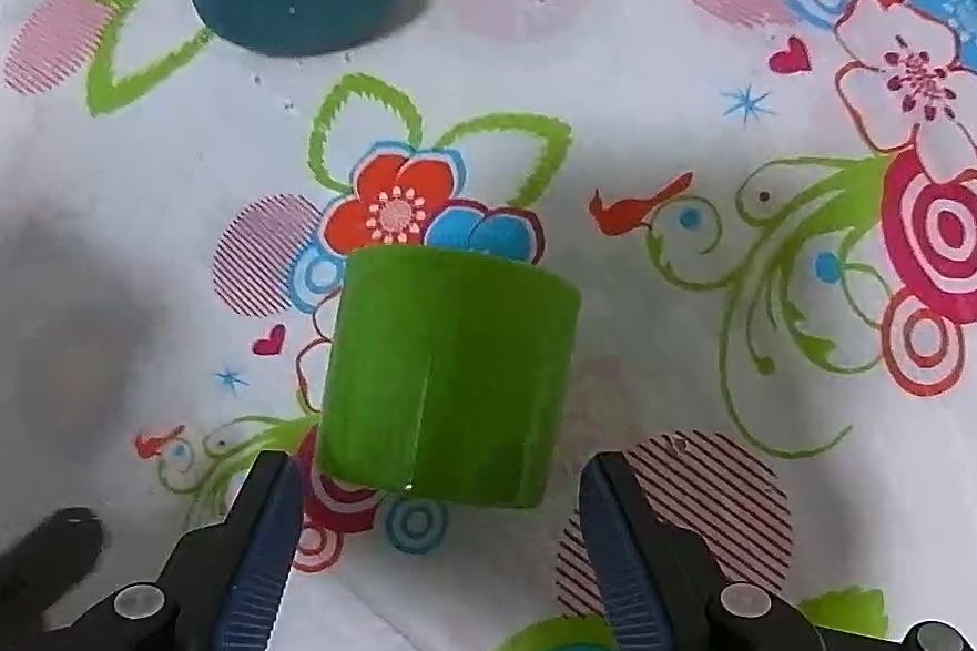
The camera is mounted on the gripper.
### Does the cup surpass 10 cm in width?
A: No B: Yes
A

